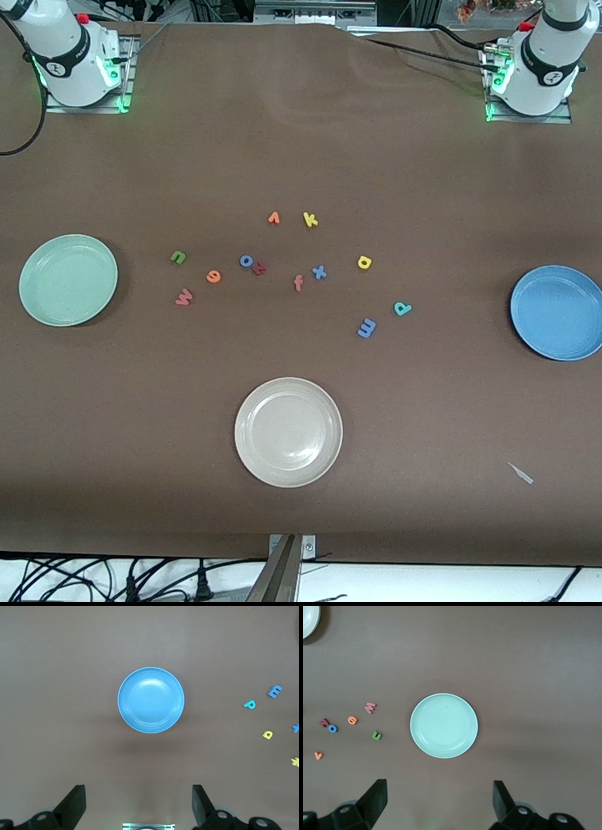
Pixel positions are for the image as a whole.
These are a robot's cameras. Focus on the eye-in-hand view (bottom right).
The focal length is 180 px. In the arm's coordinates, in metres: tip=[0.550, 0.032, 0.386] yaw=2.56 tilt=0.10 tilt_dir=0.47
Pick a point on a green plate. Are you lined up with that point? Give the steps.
Green plate: pixel (444, 725)
Where the gripper would land: (455, 712)
Error right in the picture ≈ -0.033 m
Error up in the picture ≈ -0.041 m
Picture right, in the arm's axes = (cos(yaw), sin(yaw)) = (cos(2.56), sin(2.56)) = (-0.836, 0.549)
Picture up, in the arm's axes = (-sin(yaw), cos(yaw)) = (-0.549, -0.836)
Move = error right × picture right + error up × picture up = -0.033 × (-0.836, 0.549) + (-0.041) × (-0.549, -0.836) = (0.050, 0.016) m
Goal = tip + move = (0.550, 0.032) + (0.050, 0.016) = (0.600, 0.048) m
Distance to move = √(0.050² + 0.016²) = 0.052 m
Lined up (within 0.02 m)? 0.052 ≥ 0.02, so no
